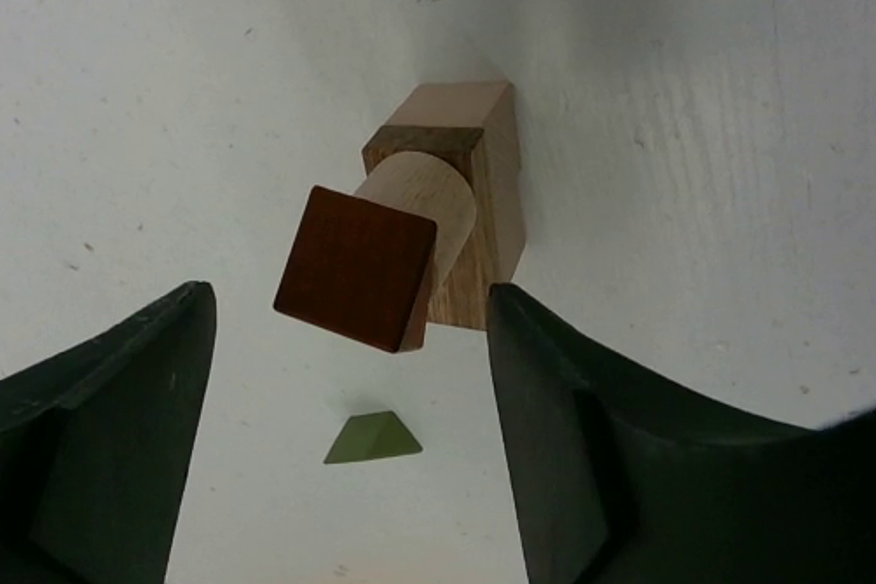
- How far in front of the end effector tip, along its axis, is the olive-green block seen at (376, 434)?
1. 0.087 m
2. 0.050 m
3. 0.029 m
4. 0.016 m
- 2
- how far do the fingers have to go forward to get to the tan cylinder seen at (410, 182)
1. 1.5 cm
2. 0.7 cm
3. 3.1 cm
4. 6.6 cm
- 3
